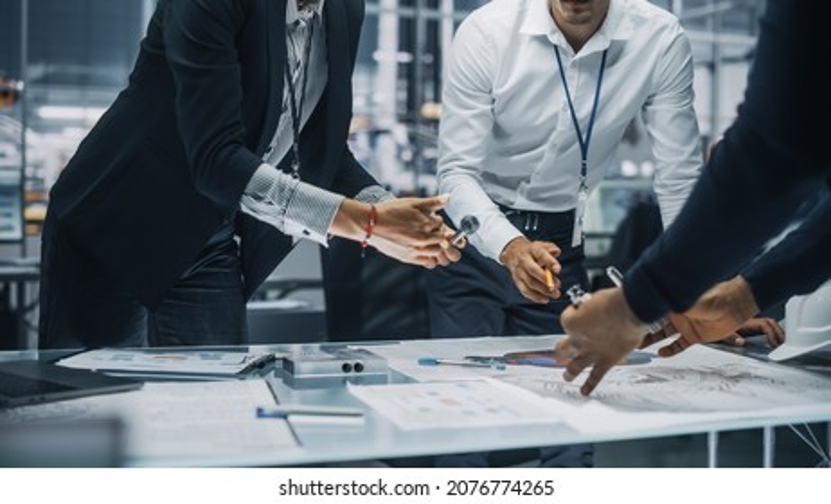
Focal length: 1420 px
Q1. how long is the id badge actually, not in the image
A1. 0.11 meters.

Q2. If I set the marker @ (308, 411) beside the white paper document @ (455, 404), which one is bigger?
A2. The white paper document.

Q3. Give me the direct distance from the white paper document @ (455, 404) to the lanyard cord @ (294, 98).
A3. 0.75 meters.

